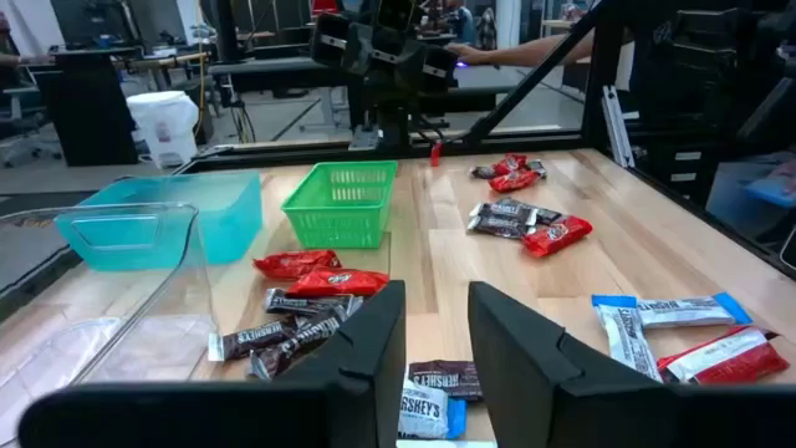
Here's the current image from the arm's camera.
1. my fingertips and the green basket at (x=350, y=222), less than 6 inches apart? Return a boolean.
false
2. How much space is there between your fingertips and the teal bin at (x=144, y=235) (inches)? Digits only.
16.3
